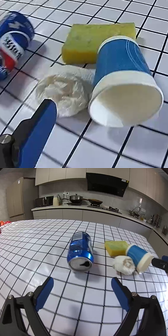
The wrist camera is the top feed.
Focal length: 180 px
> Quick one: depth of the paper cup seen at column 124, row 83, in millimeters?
141
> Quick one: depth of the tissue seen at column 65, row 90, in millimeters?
190
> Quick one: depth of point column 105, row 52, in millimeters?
190
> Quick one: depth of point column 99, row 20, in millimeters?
300
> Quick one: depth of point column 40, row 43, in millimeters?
292
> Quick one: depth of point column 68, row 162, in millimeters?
179
